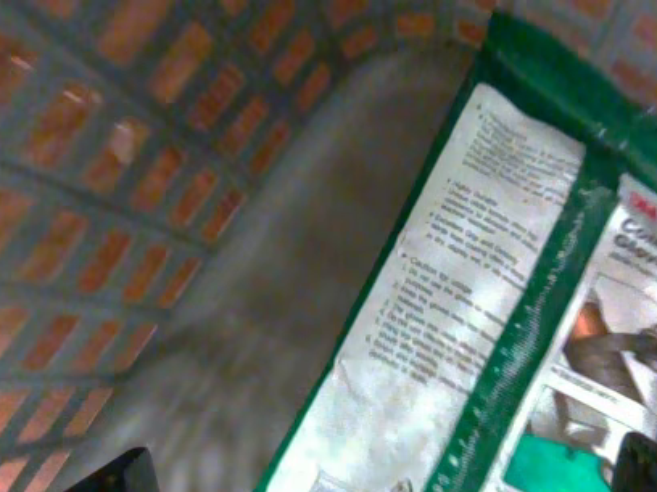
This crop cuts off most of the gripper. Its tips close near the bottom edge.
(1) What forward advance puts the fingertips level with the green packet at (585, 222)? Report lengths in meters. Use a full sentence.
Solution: In the pointing direction, the distance still to close between the jaws and the green packet at (585, 222) is 0.117 meters.
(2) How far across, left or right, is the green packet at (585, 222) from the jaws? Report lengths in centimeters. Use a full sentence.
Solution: Taken left-right from the claw, the green packet at (585, 222) is located 8.0 centimeters to the right.
